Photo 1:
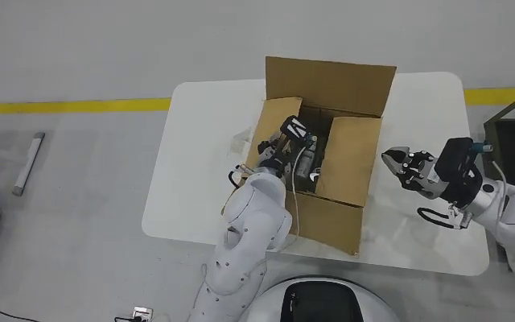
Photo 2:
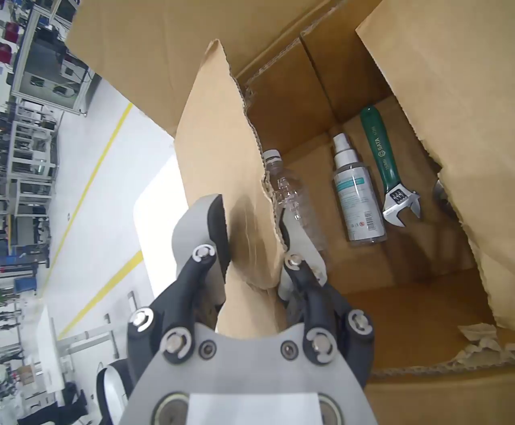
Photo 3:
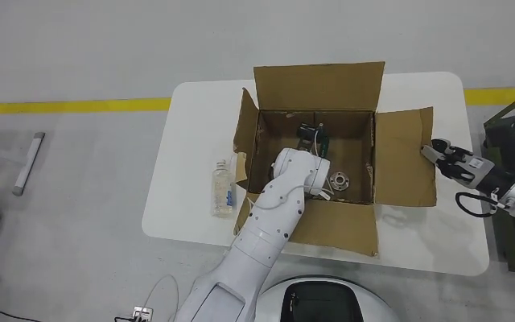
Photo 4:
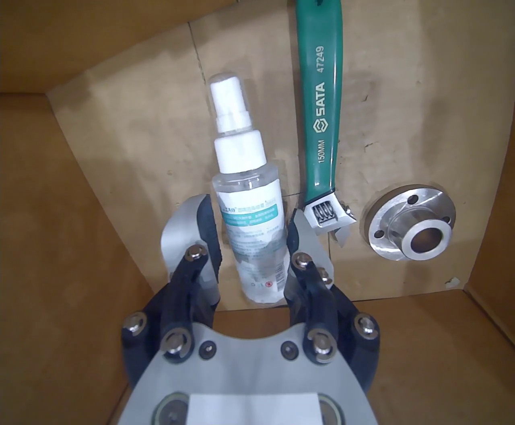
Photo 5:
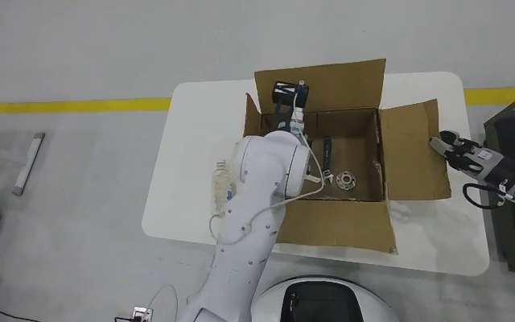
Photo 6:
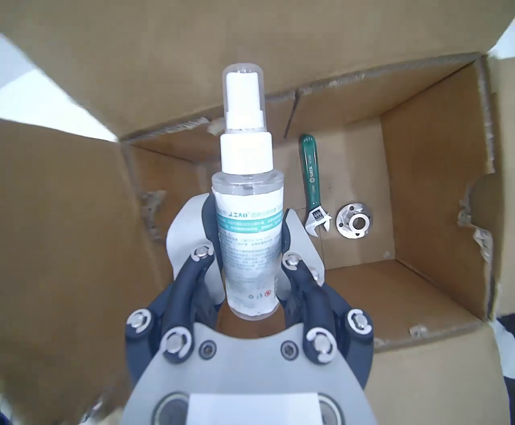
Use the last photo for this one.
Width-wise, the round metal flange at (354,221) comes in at 5.3 centimeters.
